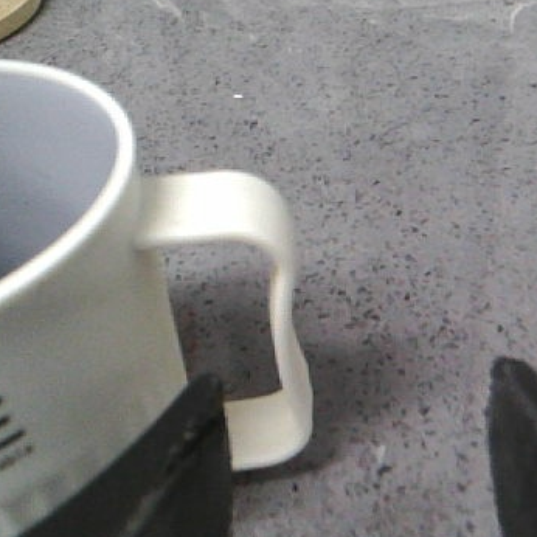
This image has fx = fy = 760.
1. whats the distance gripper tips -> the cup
My estimate: 2.0 in.
